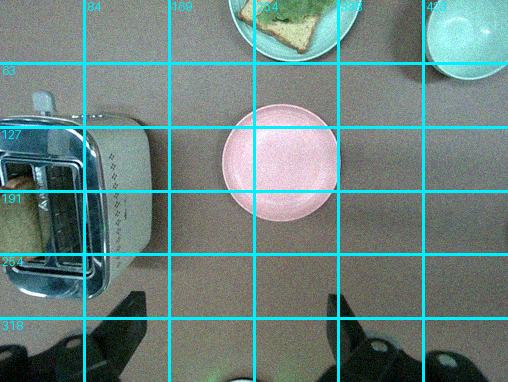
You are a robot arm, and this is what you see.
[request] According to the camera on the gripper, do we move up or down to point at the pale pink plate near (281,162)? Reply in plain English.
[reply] To be aimed dead at the pale pink plate near (281,162), I should move in my camera view up.
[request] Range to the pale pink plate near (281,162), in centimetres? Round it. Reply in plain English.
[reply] From the lens, the pale pink plate near (281,162) is about 54 cm away.
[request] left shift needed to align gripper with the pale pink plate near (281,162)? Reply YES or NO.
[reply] NO.
